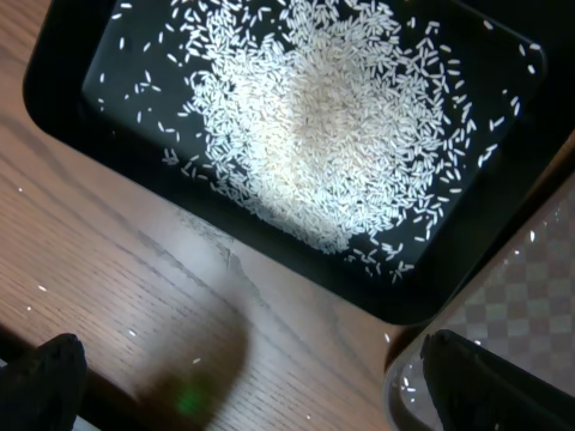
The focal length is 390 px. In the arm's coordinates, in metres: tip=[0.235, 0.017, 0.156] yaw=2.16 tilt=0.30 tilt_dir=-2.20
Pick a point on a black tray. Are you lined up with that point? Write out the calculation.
Black tray: at (572, 25)
Going straight down, the gripper lands at: (275, 223)
Error right in the picture ≈ 0.147 m
Error up in the picture ≈ 0.111 m
Picture right, in the arm's axes = (cos(yaw), sin(yaw)) = (cos(2.16), sin(2.16)) = (-0.556, 0.831)
Picture up, in the arm's axes = (-sin(yaw), cos(yaw)) = (-0.831, -0.556)
Move = error right × picture right + error up × picture up = 0.147 × (-0.556, 0.831) + 0.111 × (-0.831, -0.556) = (-0.174, 0.060) m
Target = tip + move = (0.235, 0.017) + (-0.174, 0.060) = (0.061, 0.077) m
Length of the move = √((-0.174)² + 0.060²) = 0.184 m
Lined up (within 0.02 m)? 0.184 ≥ 0.02, so no
